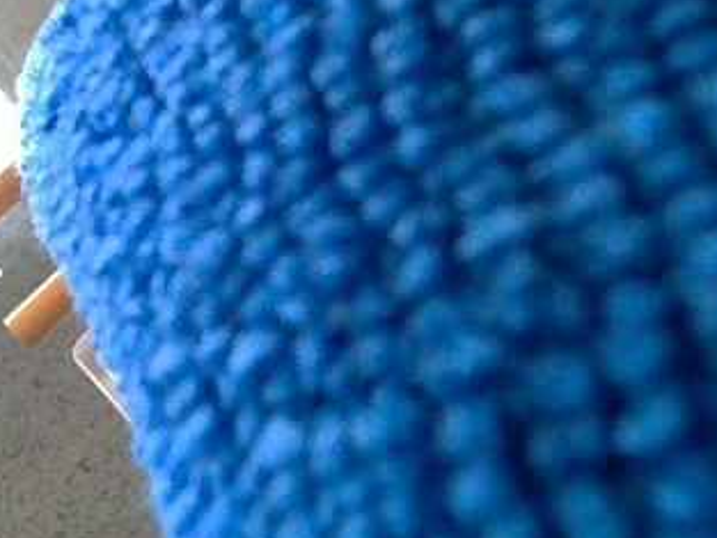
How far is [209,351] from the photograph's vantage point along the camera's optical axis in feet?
0.245

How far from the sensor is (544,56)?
0.063m

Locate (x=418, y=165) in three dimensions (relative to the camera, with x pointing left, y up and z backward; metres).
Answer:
(-0.004, 0.008, -0.066)

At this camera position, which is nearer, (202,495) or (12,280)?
(202,495)

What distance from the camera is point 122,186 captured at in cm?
8.4

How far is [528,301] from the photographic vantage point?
62mm

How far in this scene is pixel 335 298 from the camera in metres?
0.069

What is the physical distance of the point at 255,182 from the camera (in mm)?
75

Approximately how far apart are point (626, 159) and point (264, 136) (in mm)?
30

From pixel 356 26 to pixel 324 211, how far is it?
0.016 meters

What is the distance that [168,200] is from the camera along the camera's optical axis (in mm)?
81

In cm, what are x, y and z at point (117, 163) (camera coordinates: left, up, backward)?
(2.3, 1.0, -8.5)

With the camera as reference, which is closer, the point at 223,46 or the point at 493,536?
the point at 493,536

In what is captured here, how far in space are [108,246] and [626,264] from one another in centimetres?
4.8

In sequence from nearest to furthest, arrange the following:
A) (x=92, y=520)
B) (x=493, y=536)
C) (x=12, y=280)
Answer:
(x=493, y=536)
(x=92, y=520)
(x=12, y=280)

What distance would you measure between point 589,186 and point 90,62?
5.5cm

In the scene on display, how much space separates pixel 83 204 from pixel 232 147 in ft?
0.068

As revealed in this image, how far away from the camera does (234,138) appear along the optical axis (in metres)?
0.077

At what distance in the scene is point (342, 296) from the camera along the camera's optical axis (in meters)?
0.069

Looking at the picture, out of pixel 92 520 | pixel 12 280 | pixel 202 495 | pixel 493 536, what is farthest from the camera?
pixel 12 280

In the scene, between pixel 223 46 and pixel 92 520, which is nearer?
pixel 223 46

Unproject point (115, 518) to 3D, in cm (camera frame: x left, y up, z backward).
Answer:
(11.2, -11.5, -42.6)

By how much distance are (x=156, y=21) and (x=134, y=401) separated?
0.118 ft
